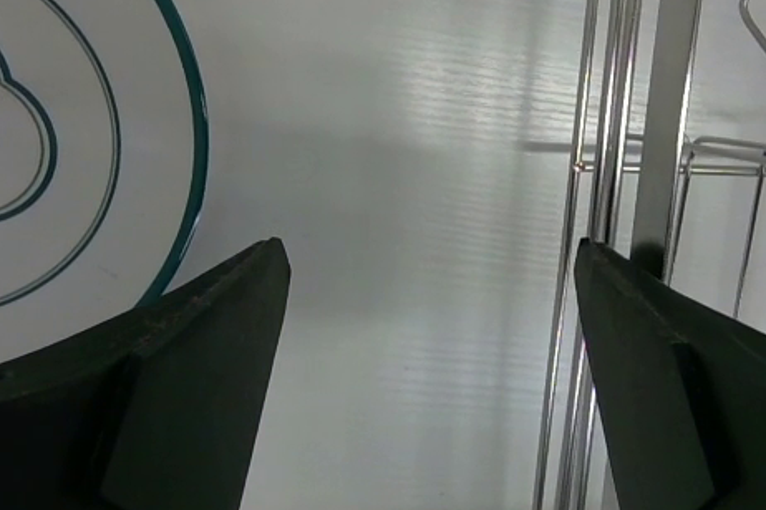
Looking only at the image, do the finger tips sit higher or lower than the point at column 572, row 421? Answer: The finger tips are higher in the image.
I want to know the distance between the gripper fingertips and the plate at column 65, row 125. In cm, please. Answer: Looks like 13.4 centimetres.
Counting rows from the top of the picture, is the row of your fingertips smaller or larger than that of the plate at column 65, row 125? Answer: The row number is larger for the fingertips.
